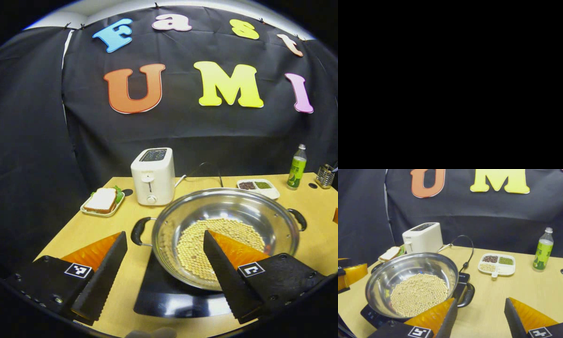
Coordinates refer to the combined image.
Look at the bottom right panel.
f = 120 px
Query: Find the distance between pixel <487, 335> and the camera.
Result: ~231 mm
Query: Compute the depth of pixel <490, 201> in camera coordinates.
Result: ~610 mm
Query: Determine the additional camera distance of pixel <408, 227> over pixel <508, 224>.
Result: ~267 mm
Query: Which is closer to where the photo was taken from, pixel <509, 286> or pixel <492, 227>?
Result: pixel <509, 286>
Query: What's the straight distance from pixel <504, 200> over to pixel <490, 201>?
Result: ~84 mm
